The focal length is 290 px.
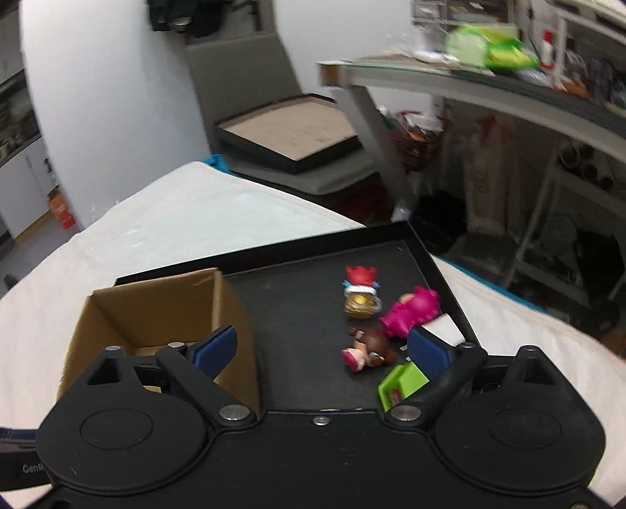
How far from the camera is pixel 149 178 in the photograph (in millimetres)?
1397

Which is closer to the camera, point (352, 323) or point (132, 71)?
point (352, 323)

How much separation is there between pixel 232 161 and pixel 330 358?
618 millimetres

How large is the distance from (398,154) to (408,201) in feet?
0.56

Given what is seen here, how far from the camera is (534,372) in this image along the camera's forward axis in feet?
0.23

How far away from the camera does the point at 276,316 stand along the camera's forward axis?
315 millimetres

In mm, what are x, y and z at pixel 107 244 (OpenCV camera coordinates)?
(-433, -27, 479)

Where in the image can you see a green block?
(398,386)

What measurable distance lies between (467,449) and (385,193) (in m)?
0.78

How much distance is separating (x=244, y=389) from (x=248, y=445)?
174 millimetres

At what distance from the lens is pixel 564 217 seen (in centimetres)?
50.3

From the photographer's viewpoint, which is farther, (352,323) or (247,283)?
(247,283)

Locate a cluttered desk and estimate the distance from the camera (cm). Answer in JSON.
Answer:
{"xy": [488, 82], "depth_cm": 22.6}

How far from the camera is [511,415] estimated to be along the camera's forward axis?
48mm

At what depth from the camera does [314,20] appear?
725 mm

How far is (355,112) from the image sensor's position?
40.2 centimetres

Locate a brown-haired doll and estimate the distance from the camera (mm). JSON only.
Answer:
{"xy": [367, 351], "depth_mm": 252}

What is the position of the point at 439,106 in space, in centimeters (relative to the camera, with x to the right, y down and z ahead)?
(30.6, -38.9, 63.6)

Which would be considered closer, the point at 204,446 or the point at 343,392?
the point at 204,446

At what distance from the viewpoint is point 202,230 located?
1.526 feet
